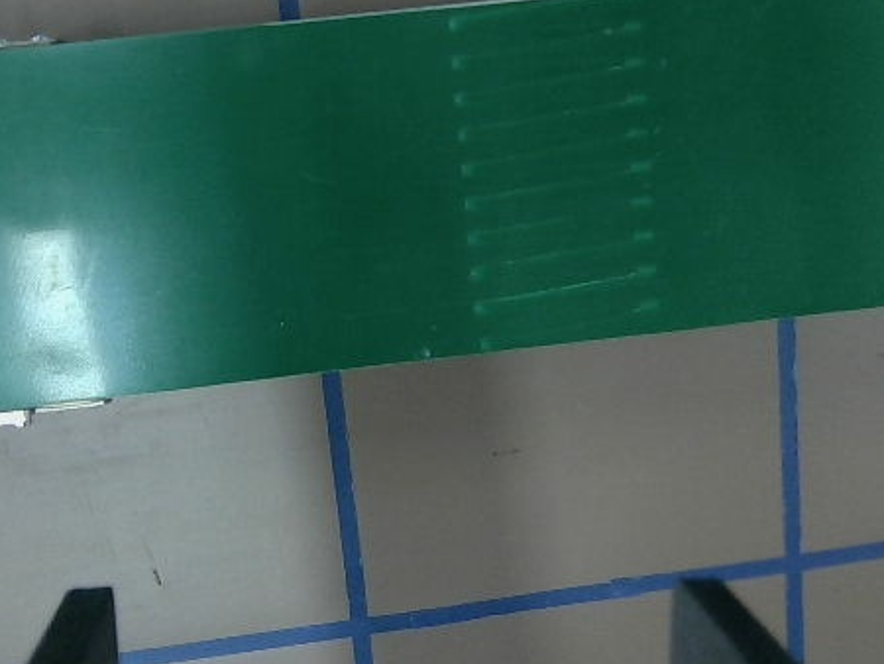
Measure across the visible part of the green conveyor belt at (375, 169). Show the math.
Real size ~ 14.7 cm
Edge pixels: (360, 17), (396, 361)
Size in pixels = sqrt((396 - 360)**2 + (361 - 17)**2) = 346 px
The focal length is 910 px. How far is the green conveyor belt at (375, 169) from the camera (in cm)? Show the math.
Depth = focal length * real size / size in pixels = 910 * 14.7 / 346 = 38.7 cm
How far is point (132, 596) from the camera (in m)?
0.48
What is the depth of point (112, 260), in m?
0.39
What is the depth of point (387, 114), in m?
0.38
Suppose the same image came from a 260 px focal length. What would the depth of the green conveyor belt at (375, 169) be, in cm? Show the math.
Depth = focal length * real size / size in pixels = 260 * 14.7 / 346 = 11.0 cm
